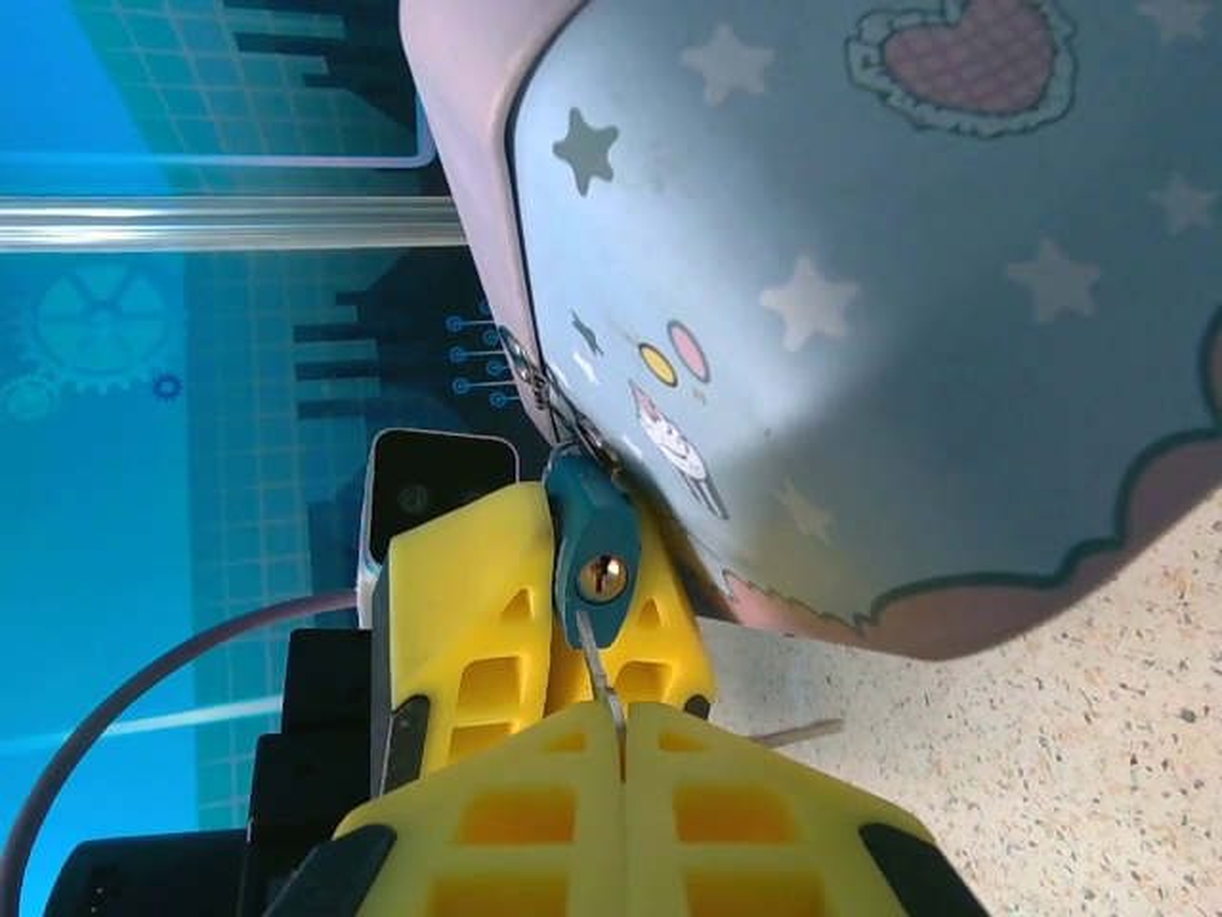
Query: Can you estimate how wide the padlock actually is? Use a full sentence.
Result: The real-world width of the padlock is close to 1.3 cm.
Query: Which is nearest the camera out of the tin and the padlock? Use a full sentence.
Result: Depth-wise, of the tin and the padlock, the nearer is the tin.
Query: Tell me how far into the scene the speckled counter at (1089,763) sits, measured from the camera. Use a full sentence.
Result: The distance from the camera to the speckled counter is 20.9 cm.
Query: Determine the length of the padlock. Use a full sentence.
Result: Measured along its longest side, the padlock is about 3.1 cm.
